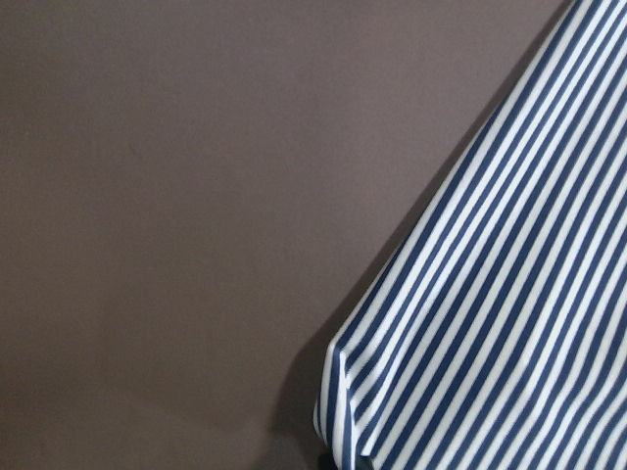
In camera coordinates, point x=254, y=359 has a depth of 17 cm.
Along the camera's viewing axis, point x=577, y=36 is 18 cm out.
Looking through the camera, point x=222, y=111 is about 18 cm away.
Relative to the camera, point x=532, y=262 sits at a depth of 17 cm.
